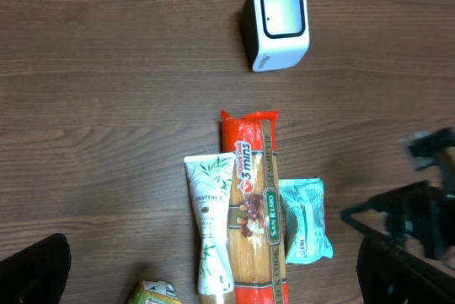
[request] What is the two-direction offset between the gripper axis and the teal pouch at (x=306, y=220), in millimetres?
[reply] Right by 143 mm; down by 195 mm
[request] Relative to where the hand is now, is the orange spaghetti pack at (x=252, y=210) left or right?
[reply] Right
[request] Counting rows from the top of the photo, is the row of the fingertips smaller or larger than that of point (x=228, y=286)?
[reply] Smaller
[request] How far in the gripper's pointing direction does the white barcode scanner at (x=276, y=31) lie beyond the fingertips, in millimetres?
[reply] About 385 mm
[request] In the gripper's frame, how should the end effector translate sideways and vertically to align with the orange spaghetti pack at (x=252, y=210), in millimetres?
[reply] Right by 61 mm; down by 170 mm
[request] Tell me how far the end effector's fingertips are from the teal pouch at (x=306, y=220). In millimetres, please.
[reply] About 345 mm
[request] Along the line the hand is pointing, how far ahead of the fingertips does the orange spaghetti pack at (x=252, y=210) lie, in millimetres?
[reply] About 239 mm
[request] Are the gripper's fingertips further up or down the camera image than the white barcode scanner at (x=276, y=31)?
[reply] Down
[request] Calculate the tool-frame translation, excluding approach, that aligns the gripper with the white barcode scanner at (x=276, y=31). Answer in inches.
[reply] Right by 4.1 in; up by 2.1 in
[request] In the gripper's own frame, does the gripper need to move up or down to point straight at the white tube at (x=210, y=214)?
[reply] Down
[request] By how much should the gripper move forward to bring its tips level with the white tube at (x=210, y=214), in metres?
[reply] About 0.214 m
